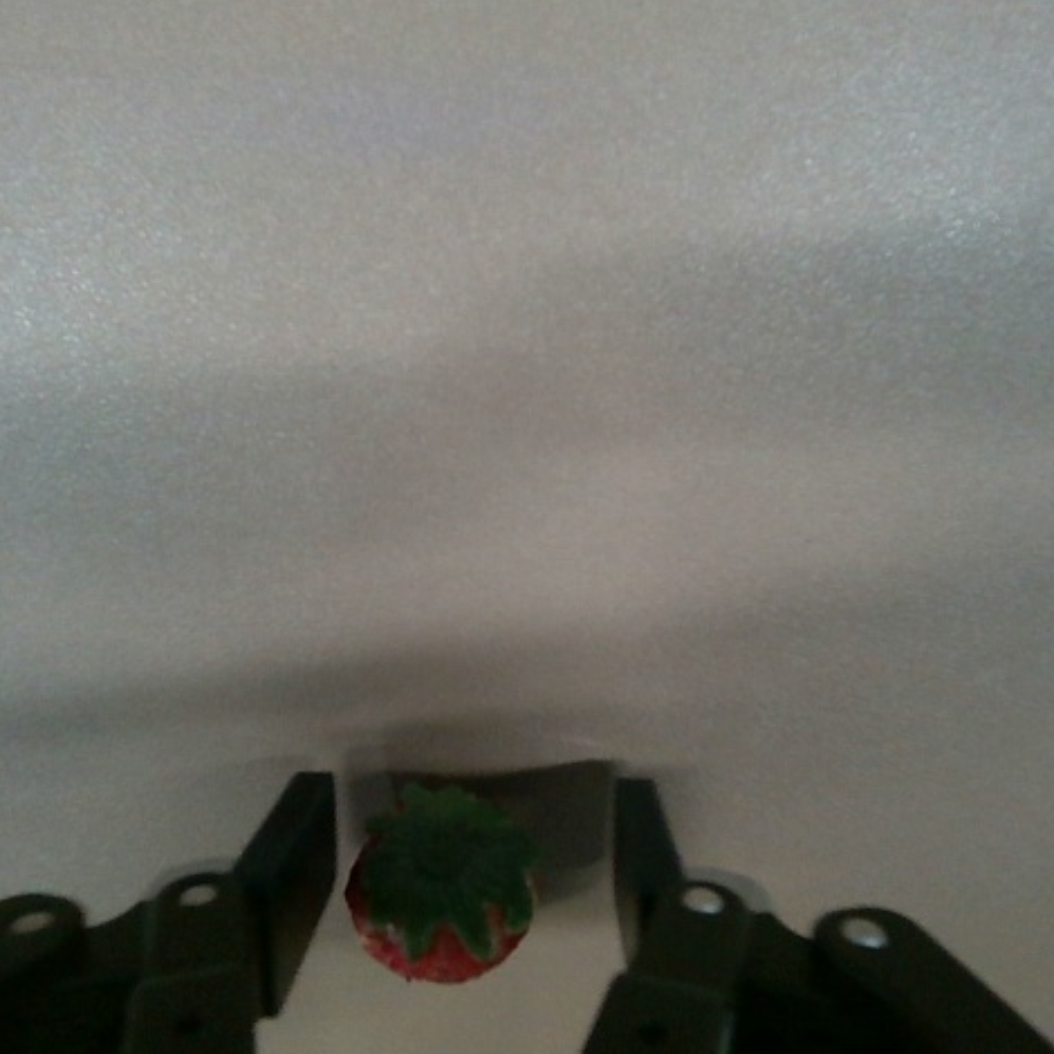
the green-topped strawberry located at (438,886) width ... 2.8 cm.
